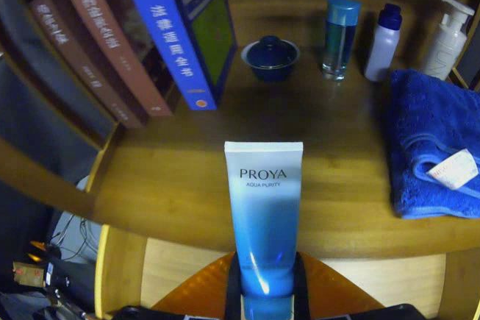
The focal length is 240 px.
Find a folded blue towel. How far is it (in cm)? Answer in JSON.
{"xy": [448, 136], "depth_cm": 18.5}
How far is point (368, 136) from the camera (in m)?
0.272
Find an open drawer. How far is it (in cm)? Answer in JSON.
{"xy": [381, 287], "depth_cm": 26.2}
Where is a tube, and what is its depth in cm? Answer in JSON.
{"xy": [264, 210], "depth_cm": 10.6}
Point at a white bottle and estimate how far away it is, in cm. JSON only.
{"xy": [384, 42], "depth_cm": 24.0}
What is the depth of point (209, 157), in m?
0.277
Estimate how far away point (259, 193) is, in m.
0.103
